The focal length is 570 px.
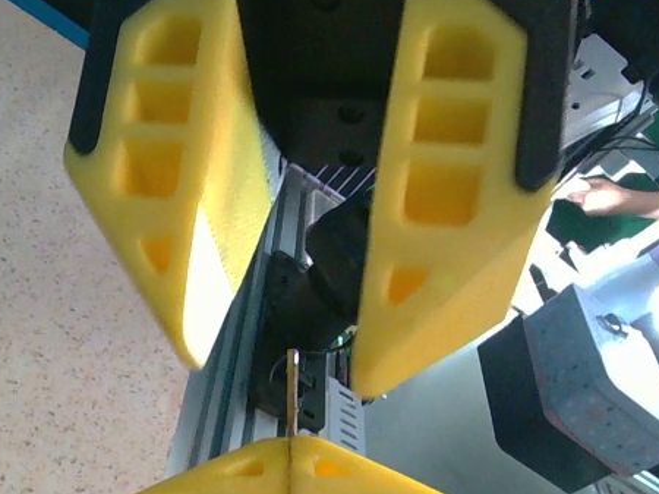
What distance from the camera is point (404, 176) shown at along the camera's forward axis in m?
0.09

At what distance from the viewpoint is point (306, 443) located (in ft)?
0.28

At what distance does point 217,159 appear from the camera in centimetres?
9.4

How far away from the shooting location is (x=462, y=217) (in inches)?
3.58

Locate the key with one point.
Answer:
(292, 390)

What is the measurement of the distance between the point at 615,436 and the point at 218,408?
0.40m

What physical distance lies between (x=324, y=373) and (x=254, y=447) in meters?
0.43

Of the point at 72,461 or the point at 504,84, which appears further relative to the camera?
the point at 72,461

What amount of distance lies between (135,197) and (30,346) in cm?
30.9

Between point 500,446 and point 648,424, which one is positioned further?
point 500,446

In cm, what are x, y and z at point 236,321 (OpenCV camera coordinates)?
(-8.3, 6.6, 50.0)

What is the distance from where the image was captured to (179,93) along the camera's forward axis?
95 mm

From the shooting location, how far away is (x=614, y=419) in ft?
1.86

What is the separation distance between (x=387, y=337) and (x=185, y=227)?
3.4 cm

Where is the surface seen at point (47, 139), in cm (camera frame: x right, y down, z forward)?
(-25.0, -9.5, 48.7)

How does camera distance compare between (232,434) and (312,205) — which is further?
(312,205)

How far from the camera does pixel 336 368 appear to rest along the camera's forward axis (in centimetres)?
54.0

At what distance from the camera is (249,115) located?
0.11m
